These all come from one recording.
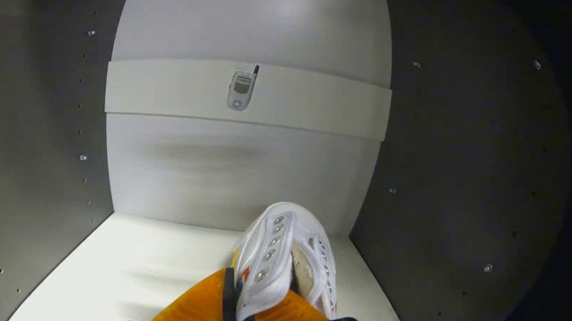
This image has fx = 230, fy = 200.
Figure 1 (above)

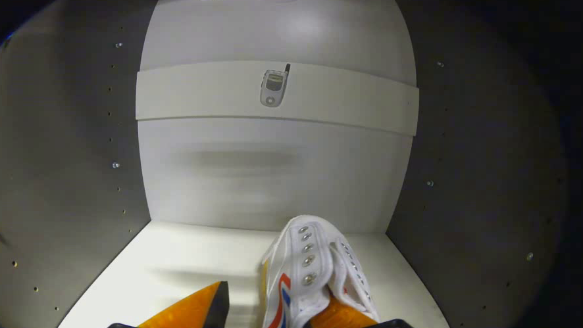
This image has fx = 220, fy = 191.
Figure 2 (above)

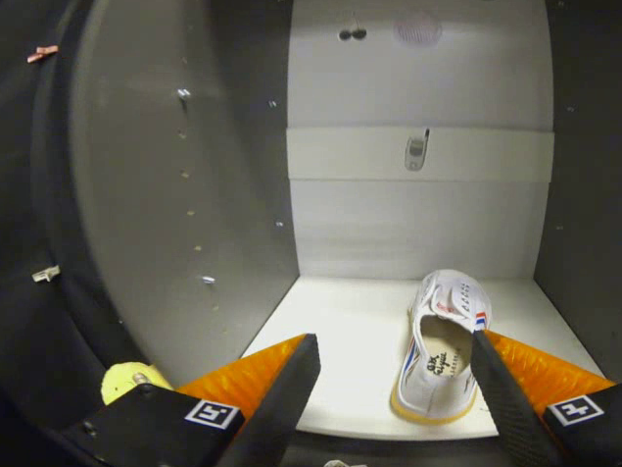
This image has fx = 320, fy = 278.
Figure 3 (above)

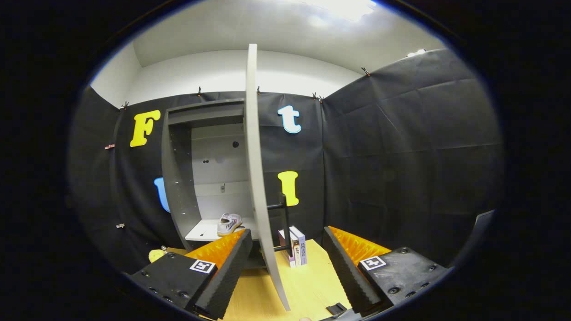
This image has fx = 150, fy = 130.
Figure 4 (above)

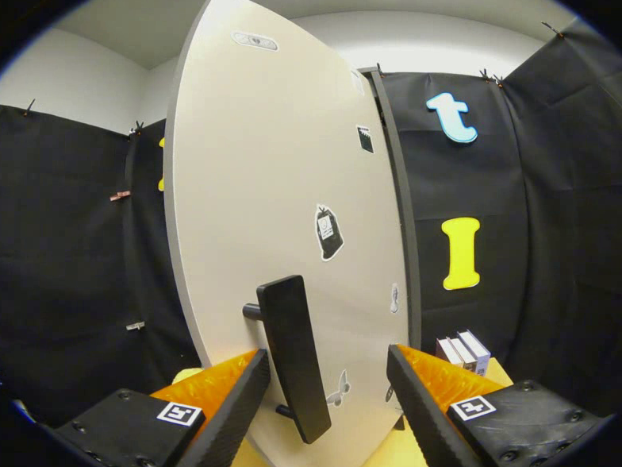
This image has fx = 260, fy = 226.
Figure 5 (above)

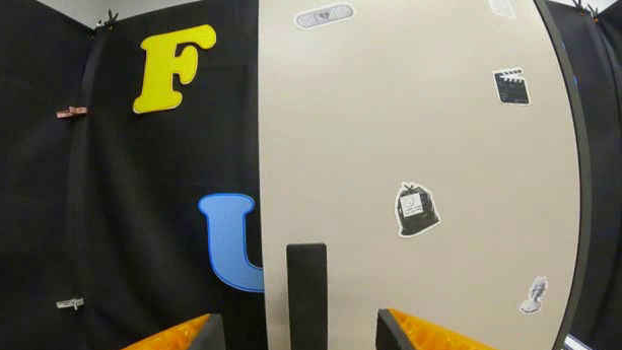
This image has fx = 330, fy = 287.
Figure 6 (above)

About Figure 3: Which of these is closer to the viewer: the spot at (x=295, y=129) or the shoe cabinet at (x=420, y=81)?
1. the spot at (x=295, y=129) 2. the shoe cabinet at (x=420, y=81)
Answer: 2
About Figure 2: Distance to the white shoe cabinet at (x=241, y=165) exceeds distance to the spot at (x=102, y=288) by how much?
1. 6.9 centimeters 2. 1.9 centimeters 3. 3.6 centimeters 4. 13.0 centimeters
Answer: 4
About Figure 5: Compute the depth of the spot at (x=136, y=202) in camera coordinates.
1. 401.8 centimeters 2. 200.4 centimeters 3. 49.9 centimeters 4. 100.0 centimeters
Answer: 4
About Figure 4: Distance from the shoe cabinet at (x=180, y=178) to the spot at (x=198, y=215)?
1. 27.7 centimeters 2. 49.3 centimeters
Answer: 1
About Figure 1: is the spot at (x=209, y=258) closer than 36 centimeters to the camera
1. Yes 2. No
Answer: 1
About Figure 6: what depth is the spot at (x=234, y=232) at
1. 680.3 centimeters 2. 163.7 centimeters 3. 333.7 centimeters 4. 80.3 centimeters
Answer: 4
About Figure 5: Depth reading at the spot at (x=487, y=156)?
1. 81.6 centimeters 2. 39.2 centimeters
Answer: 1
